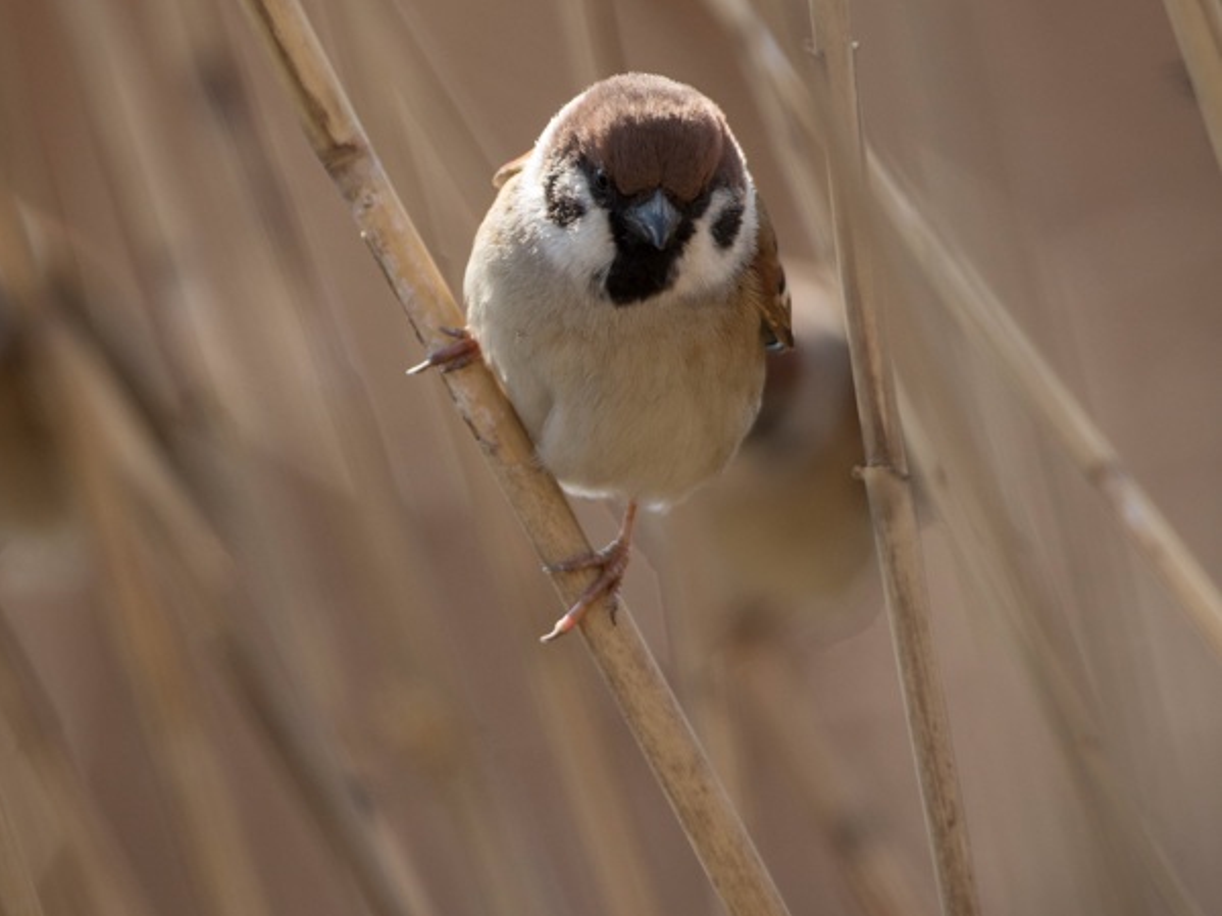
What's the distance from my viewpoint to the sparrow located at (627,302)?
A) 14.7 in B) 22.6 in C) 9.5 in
A)

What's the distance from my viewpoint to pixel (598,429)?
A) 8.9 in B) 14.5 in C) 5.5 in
B)

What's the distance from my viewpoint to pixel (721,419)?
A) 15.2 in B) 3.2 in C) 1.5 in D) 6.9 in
A)

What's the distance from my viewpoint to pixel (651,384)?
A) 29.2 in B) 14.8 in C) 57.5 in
B)

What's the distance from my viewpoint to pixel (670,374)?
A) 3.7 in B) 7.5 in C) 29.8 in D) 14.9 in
D)

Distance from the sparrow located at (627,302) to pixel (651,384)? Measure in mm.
12 mm

